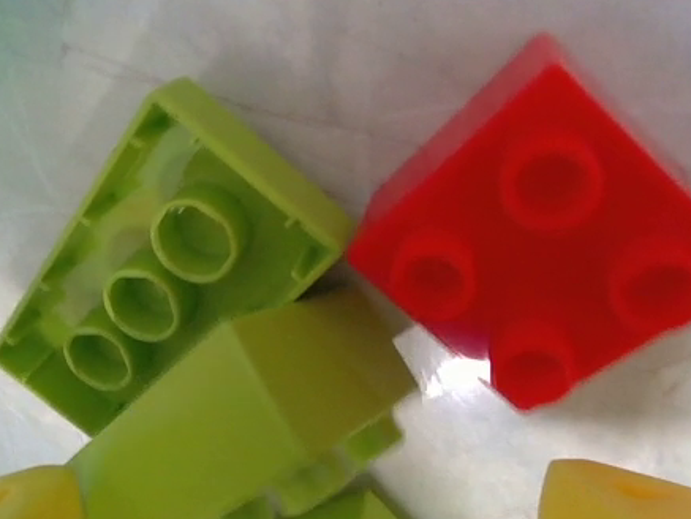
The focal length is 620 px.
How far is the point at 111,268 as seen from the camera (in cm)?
9.8

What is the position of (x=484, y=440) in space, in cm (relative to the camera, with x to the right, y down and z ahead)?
(2.4, 3.1, 10.9)

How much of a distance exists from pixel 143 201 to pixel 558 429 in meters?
0.076

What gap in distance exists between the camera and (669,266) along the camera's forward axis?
0.066 m

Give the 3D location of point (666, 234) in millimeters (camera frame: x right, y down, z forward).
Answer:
(33, -3, 66)

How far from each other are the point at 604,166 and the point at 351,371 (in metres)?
0.041

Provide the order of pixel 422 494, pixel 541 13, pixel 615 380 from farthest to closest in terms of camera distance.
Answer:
pixel 422 494
pixel 615 380
pixel 541 13

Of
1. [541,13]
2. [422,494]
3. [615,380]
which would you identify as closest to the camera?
[541,13]

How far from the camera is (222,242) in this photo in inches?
3.41

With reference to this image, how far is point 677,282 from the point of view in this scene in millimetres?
67

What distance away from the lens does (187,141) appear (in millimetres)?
86

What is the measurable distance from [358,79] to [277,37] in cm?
1.2

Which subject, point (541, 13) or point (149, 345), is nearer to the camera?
point (541, 13)

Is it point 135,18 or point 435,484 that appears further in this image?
point 435,484

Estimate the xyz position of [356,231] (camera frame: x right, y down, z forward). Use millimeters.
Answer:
(1, -4, 87)

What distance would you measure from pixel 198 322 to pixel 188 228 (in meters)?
0.017

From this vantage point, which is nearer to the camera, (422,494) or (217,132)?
(217,132)

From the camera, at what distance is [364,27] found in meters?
0.080

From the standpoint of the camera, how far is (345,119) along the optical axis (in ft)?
0.284

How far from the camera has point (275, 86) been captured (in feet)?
0.283

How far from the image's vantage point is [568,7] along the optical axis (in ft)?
0.245

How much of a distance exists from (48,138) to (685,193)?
90 millimetres
